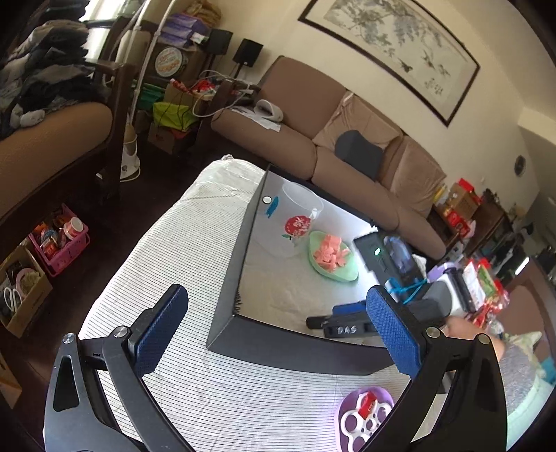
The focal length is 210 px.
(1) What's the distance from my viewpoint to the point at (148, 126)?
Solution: Approx. 114.7 cm.
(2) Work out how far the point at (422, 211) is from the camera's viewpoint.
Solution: Approx. 153.0 cm.
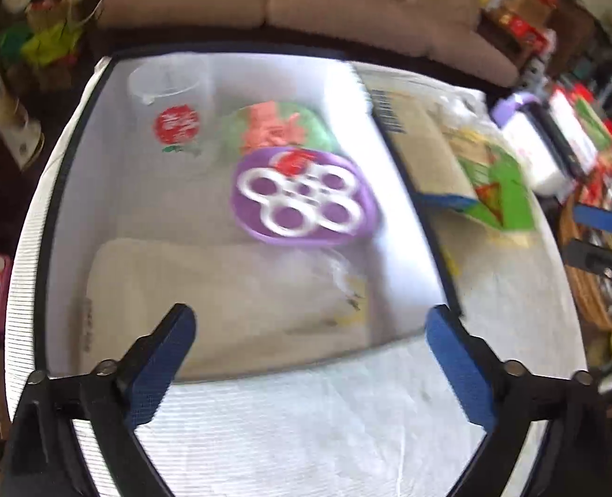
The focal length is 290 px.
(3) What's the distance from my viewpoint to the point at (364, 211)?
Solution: Approx. 26.4 cm.
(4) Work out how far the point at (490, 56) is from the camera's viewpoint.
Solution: Approx. 91.1 cm.
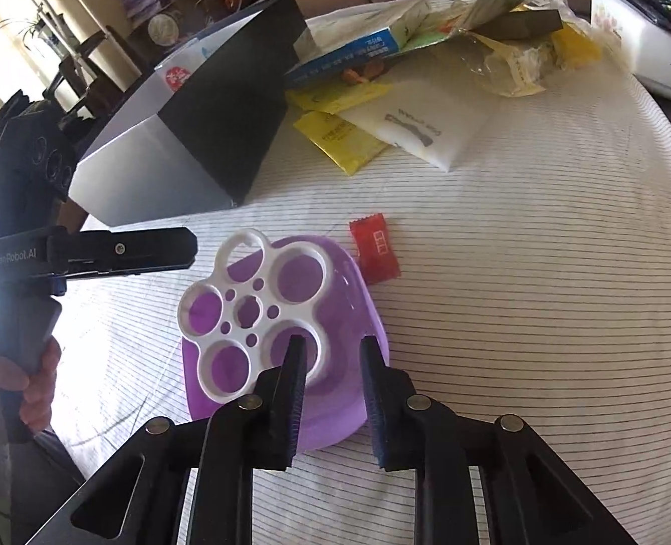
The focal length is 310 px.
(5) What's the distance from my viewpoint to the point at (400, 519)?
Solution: Approx. 11.5 cm.
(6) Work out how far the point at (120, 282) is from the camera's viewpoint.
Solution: Approx. 28.6 cm.
